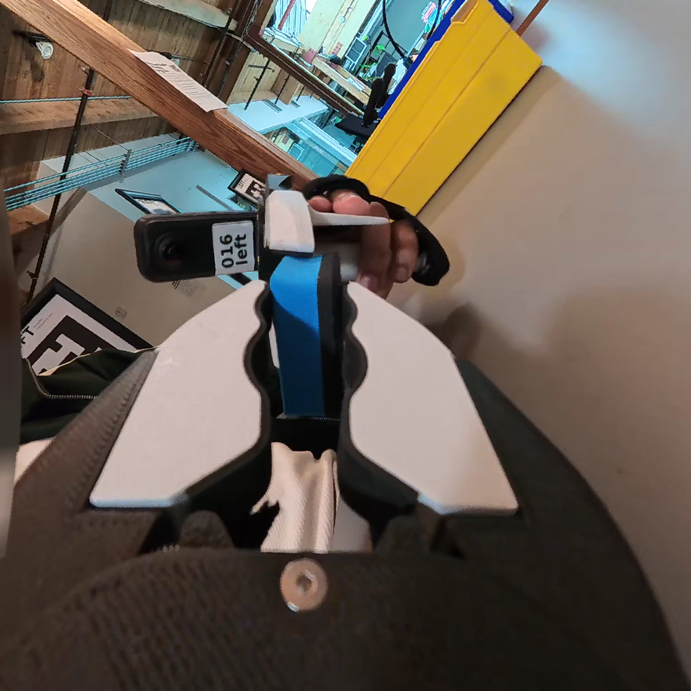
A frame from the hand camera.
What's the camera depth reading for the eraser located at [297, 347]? About 12.6cm.
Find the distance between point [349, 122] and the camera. 223.3cm or so.
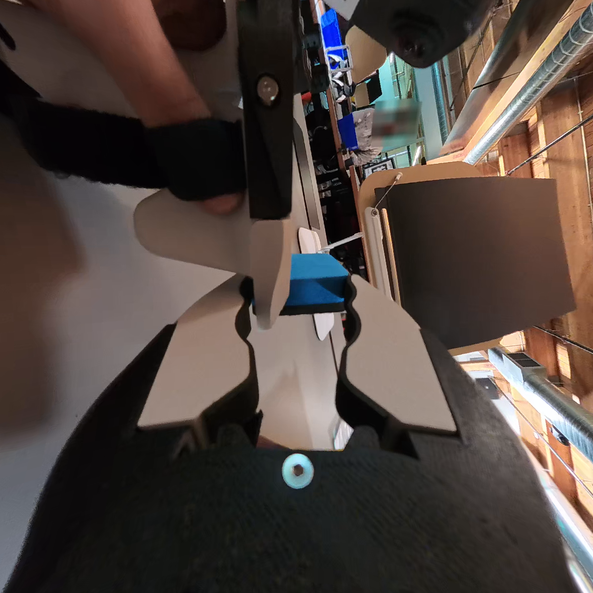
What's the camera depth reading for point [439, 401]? About 6.9cm.
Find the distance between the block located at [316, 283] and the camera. 12.8cm or so.
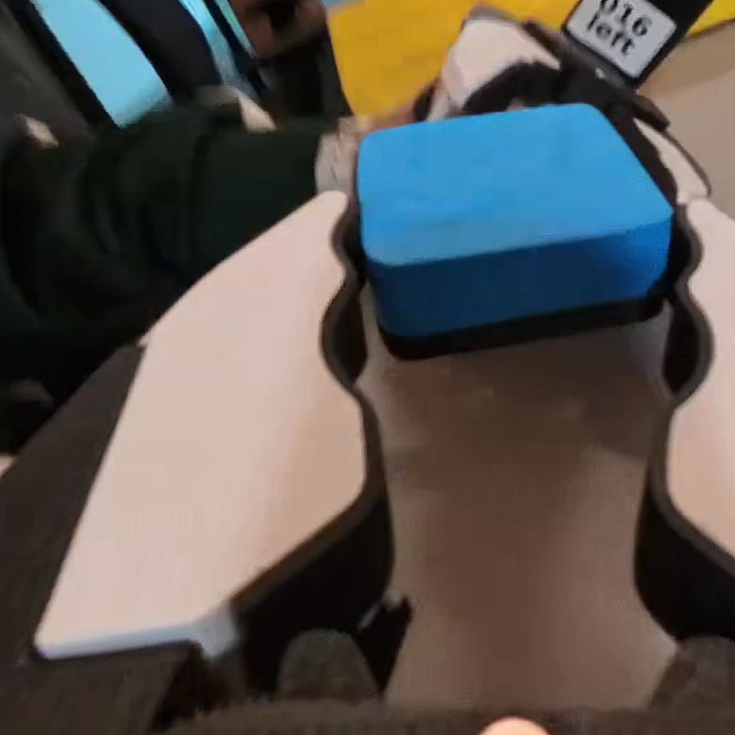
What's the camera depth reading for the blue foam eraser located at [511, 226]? About 11.7cm.
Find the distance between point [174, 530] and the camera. 7.8cm or so.
